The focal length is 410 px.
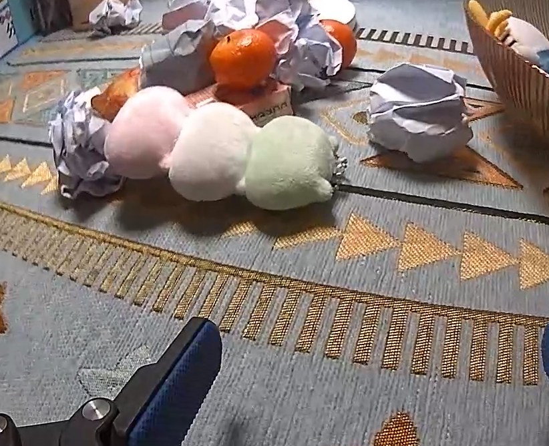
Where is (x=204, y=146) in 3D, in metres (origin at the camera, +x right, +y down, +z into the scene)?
(-0.033, -0.034, 0.184)

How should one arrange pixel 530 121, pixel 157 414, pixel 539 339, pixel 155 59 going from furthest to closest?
pixel 155 59
pixel 530 121
pixel 539 339
pixel 157 414

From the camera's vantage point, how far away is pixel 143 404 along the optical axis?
79mm

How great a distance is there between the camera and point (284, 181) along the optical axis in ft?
0.59

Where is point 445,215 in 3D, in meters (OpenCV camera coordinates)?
(0.080, -0.003, 0.181)

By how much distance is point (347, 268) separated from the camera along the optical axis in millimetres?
169

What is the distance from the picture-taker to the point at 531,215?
0.17m

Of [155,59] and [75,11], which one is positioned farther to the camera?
[75,11]

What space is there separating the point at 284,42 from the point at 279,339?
16.7 centimetres

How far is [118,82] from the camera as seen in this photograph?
27.2 cm

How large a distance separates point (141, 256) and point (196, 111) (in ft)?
0.24

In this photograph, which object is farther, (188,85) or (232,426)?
(188,85)

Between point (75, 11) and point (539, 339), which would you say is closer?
point (539, 339)

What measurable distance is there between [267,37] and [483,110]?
14.7 centimetres

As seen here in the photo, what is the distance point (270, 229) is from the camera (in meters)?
0.19

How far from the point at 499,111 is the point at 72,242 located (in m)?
0.27

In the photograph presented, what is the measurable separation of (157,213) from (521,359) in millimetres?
178

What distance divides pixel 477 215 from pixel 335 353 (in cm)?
9.7

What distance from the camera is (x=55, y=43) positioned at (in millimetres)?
442

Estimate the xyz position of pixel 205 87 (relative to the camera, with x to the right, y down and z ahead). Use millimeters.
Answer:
(-47, -84, 250)

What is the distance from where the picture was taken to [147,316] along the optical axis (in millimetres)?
166

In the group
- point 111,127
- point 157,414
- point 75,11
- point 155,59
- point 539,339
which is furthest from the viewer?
point 75,11

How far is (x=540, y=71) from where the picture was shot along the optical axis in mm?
129
